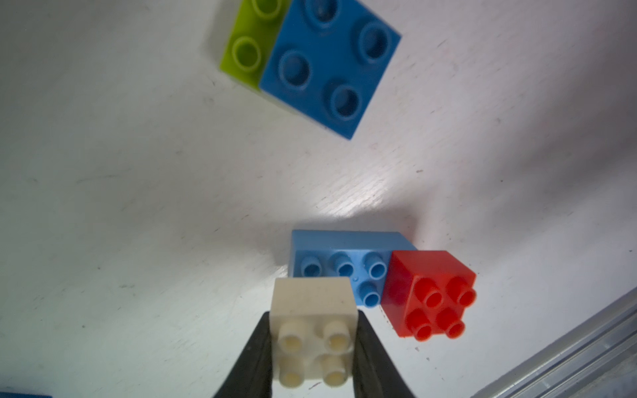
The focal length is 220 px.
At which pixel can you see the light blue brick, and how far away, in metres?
(344,262), 0.105 metres

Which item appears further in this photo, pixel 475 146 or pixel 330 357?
pixel 475 146

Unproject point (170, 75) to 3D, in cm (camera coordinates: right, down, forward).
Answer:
(-5.8, -4.5, 8.9)

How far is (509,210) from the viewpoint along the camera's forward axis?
0.447ft

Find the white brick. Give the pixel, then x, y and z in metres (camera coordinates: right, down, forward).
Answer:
(312, 302), at (-0.001, 0.037, 0.082)

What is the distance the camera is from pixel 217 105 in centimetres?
9.5

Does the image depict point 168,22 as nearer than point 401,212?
Yes

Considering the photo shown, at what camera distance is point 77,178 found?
9.4 cm

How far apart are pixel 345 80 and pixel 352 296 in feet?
0.232

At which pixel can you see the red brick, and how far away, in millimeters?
(431,297), 105 millimeters

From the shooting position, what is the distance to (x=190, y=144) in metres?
0.097

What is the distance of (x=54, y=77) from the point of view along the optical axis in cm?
8.3

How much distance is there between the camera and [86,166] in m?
0.093

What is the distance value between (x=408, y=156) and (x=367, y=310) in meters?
0.093

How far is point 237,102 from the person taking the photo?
9.5 cm

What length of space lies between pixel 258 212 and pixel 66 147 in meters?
0.080

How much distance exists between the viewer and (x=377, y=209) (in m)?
0.122

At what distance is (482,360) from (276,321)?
196mm

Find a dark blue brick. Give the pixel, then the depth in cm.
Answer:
[327,65], 6.3 cm

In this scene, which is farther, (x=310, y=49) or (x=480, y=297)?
(x=480, y=297)

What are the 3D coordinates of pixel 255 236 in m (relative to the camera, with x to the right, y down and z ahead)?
(-0.031, 0.019, 0.115)

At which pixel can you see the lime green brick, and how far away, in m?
(246, 44), 0.073 m
